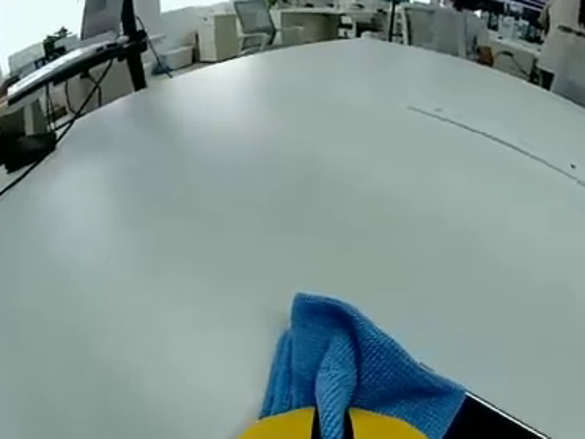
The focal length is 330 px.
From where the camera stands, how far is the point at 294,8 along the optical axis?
3.501 m

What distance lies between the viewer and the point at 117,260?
202 millimetres

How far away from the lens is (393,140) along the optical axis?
1.051 ft

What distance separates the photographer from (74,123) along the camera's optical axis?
47.7cm

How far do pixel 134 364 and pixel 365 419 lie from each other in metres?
0.118

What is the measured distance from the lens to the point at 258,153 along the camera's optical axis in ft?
0.999

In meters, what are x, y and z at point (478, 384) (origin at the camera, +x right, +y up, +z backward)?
(0.088, -0.076, -0.123)

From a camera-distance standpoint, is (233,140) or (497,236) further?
(233,140)

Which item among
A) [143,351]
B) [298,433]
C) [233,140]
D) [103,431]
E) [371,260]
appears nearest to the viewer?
[298,433]

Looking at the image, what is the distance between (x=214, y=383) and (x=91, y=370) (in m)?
0.072

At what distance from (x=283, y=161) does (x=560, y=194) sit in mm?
278

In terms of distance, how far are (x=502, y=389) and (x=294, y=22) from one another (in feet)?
13.866

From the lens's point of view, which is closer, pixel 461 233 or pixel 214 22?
pixel 461 233

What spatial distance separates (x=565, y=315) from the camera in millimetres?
146

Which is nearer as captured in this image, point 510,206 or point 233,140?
point 510,206

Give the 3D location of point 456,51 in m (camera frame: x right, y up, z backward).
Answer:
(0.990, 1.087, -1.681)

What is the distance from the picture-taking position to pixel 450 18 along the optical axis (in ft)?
5.206

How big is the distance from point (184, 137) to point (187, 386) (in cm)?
28.5

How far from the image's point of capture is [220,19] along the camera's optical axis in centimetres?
367.6

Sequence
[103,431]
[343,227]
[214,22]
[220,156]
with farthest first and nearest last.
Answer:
[214,22] > [220,156] > [343,227] > [103,431]

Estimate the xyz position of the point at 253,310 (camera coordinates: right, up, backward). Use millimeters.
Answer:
(-21, -47, -167)

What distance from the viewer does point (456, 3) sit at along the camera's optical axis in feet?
5.303

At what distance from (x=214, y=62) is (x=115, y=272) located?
458.3 centimetres
